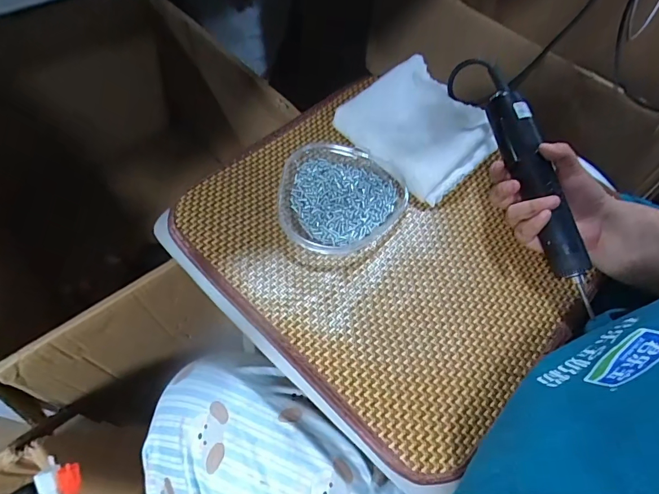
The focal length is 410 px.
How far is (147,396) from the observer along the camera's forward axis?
69.1 centimetres

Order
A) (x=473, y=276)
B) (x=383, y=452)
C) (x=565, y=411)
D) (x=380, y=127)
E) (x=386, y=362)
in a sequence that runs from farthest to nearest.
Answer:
(x=380, y=127) > (x=473, y=276) > (x=386, y=362) > (x=383, y=452) > (x=565, y=411)

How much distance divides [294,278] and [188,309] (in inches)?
9.83

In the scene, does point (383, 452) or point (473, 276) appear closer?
point (383, 452)

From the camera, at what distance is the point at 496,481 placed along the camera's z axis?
0.760 ft

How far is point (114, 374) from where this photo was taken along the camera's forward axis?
0.57m

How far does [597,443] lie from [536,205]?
230 millimetres

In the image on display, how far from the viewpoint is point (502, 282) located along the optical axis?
41.3cm

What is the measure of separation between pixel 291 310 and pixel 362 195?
0.15 metres

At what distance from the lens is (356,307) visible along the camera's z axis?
39.0 centimetres

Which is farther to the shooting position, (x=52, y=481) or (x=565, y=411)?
(x=52, y=481)

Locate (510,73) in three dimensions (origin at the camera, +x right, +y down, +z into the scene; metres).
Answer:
(0.264, -0.253, 0.597)

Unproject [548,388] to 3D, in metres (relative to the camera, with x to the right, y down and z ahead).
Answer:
(0.155, 0.100, 0.290)

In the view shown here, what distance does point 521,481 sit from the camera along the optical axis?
0.730 feet

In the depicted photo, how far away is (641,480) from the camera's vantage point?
0.19m

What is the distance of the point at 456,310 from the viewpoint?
39.7cm

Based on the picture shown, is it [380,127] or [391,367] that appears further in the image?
[380,127]

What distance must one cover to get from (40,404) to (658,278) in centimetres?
71.3

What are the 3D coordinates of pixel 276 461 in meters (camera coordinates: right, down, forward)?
(-0.045, 0.179, 0.344)

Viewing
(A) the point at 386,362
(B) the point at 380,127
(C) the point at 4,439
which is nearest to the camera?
(A) the point at 386,362

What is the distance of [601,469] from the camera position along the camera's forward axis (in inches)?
8.10

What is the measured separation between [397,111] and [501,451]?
36.6 cm

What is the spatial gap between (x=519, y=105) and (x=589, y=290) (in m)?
0.20
